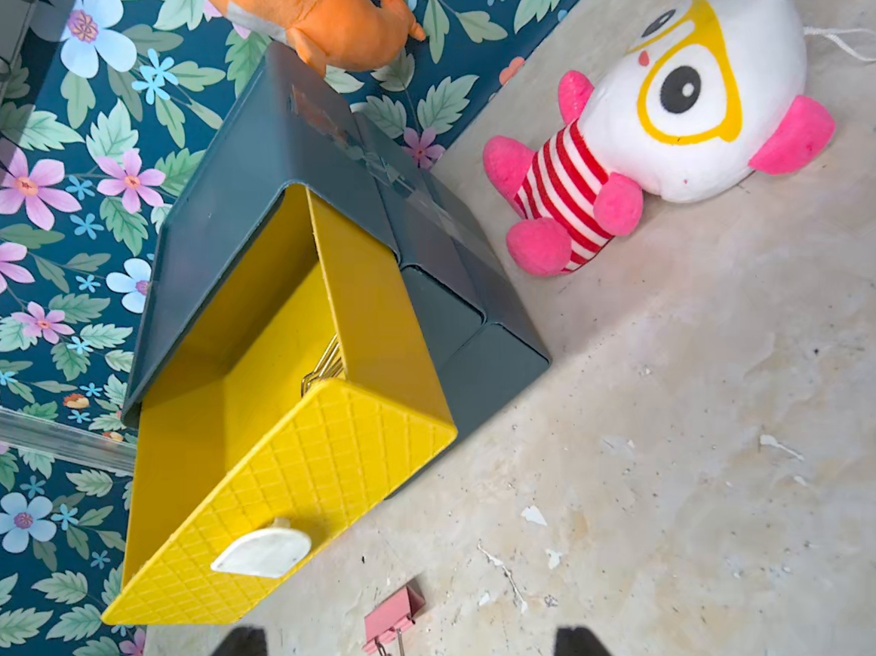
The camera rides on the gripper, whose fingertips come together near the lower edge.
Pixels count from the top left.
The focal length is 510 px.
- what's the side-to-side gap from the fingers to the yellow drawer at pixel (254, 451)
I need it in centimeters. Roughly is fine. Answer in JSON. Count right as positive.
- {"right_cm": -5}
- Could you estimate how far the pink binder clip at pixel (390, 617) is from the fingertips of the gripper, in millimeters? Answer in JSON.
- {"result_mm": 301}
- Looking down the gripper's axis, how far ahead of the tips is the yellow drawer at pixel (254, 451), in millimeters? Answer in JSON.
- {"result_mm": 83}
